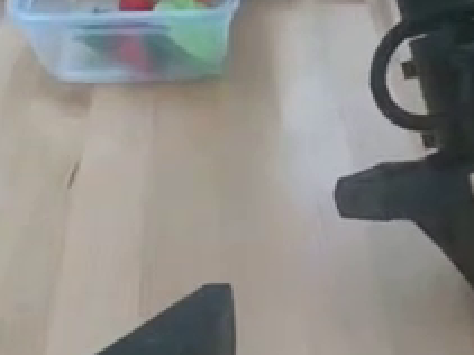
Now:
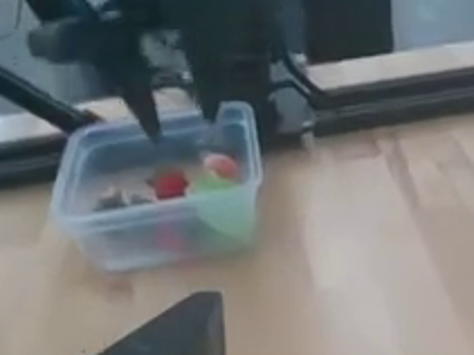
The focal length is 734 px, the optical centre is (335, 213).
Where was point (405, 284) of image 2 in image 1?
[374, 134]
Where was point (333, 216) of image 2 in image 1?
[308, 58]
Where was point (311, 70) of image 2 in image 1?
out of view
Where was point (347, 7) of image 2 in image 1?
out of view
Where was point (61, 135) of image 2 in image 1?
out of view
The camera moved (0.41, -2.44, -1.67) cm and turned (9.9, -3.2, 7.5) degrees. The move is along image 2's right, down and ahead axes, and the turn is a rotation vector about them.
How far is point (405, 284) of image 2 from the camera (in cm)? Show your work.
In image 1: (374, 134)
Lens distortion: small
Without the rotation = (374, 134) rotated by (-9.9, 3.2, -7.5) degrees = (413, 254)
Parallax in y = 254 - 284 = -30 px
Pixels from centre = 254 - 213 = 41 px
Depth = (focal length * move down - pixels from centre * move ahead) / parallax = (734 * (-2.44) - 41 * (-1.67)) / (-30) = (-1790.96 - (-68.47)) / (-30) = -1722.49 / (-30) = 57.4 cm
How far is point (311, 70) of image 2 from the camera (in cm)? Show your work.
In image 1: out of view, so can't triangulate
Estimated depth ~ 93.4 cm
